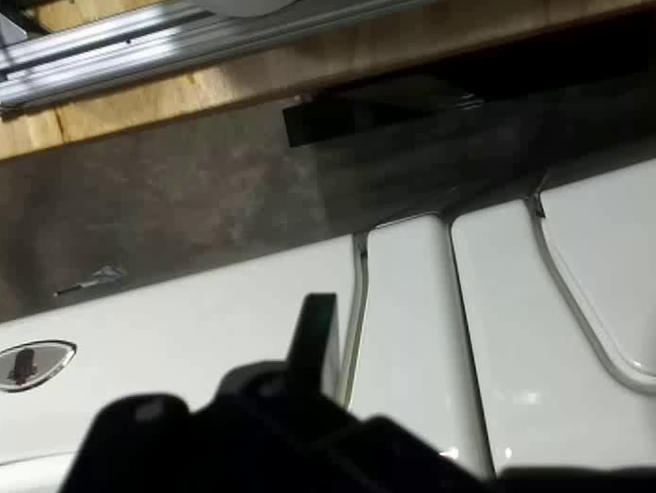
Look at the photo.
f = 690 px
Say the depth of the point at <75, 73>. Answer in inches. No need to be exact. 17 inches.
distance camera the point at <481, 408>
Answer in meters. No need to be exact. 0.40 meters.
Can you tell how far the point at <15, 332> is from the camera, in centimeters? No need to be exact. 55 centimeters.
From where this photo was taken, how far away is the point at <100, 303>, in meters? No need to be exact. 0.51 meters.
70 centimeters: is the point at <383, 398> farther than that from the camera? Nope.
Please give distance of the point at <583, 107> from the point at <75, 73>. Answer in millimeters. 788 millimeters.
